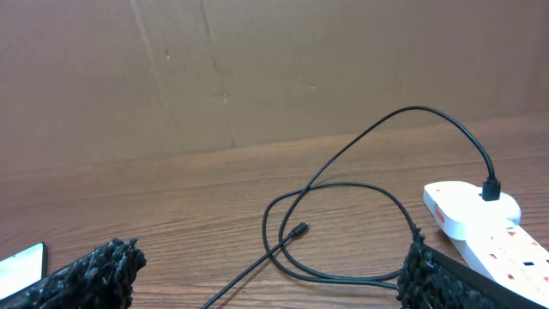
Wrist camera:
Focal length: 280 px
How far does the hand have to reach forward to get level with the white power strip? Answer in cm. Reply in plain English.

About 12.4 centimetres along the axis.

In this wrist-cam shot, is the white power strip on the left or the right side of the fingers? Reply in plain English.

Right!

